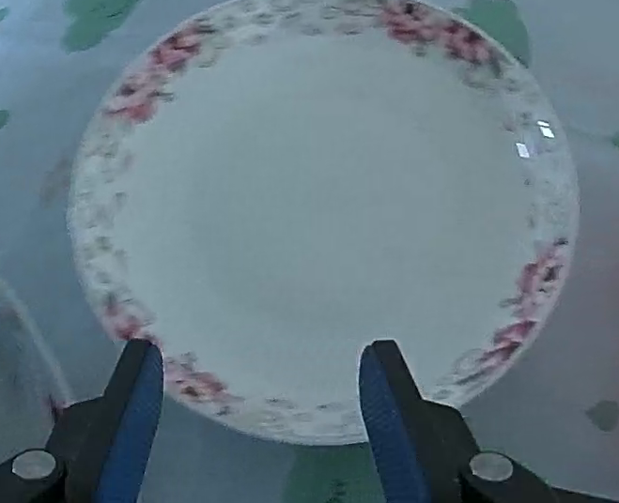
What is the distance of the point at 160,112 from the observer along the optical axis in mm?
221

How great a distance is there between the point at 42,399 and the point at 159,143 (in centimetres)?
11.0

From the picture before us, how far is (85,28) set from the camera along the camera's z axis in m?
0.260

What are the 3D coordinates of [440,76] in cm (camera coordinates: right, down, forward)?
(5.4, -7.1, 22.5)

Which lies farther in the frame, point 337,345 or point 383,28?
point 383,28

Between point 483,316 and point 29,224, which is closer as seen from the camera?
point 483,316

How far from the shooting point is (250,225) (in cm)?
21.8

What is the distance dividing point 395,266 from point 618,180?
10.5 centimetres

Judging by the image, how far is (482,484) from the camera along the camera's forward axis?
0.249 ft

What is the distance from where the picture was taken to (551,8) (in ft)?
0.825

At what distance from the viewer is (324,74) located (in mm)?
237

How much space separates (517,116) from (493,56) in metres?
0.025

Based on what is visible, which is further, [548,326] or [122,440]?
[548,326]

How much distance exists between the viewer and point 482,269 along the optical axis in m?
0.206

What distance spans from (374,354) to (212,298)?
10.9cm

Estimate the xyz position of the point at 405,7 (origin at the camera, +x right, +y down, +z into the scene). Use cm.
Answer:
(4.1, -9.8, 21.8)

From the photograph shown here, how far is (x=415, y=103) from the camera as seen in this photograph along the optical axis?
23.2 cm

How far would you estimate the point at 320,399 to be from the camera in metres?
0.183

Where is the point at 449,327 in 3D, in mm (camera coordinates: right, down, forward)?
(50, 27, 200)

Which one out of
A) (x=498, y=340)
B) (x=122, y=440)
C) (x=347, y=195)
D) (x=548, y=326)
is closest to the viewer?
(x=122, y=440)

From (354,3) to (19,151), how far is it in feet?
0.533

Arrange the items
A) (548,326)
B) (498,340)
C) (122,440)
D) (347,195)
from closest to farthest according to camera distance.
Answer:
(122,440) < (498,340) < (548,326) < (347,195)
